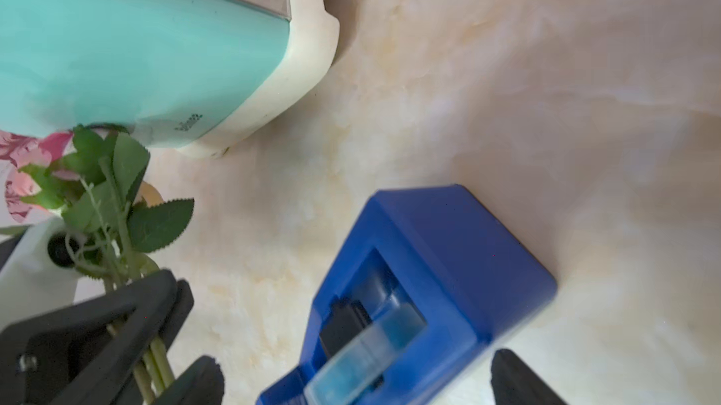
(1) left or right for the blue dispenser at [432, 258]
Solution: right
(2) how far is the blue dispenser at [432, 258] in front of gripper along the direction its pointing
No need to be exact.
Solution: 3 centimeters
